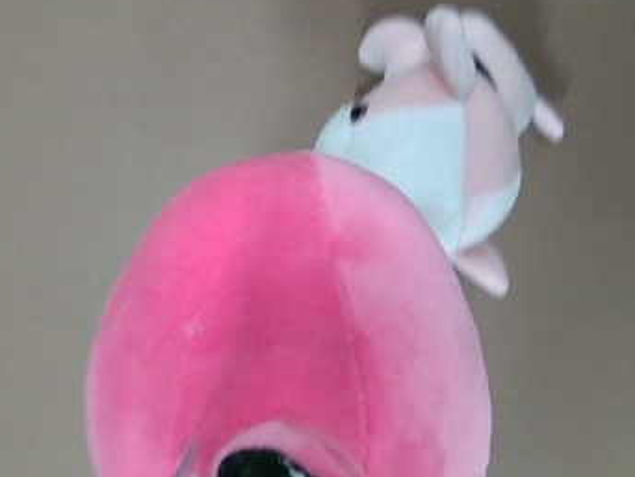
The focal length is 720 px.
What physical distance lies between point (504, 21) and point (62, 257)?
1.246 ft

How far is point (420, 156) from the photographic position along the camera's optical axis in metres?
0.375

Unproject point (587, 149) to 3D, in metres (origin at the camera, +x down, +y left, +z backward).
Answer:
(-0.065, -0.200, -0.540)

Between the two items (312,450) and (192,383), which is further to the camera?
(192,383)

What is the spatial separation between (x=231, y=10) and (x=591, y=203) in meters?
0.305

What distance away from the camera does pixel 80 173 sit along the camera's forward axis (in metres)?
0.547

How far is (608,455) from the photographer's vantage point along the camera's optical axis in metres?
0.706

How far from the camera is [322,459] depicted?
144 millimetres

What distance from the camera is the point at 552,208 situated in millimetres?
564

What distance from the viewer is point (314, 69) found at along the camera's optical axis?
50.8 cm

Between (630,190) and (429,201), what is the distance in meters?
0.256

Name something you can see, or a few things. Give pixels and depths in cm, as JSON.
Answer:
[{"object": "small pale pink-and-white puppy plush", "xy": [448, 134], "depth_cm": 37.4}]

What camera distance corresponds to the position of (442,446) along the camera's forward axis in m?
0.174

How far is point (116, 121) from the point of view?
52.6cm

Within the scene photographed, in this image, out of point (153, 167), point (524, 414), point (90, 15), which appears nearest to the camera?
point (90, 15)

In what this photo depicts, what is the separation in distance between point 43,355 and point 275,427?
543mm

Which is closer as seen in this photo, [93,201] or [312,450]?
[312,450]

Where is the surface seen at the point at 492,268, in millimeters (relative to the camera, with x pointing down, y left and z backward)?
(17, -99, -409)
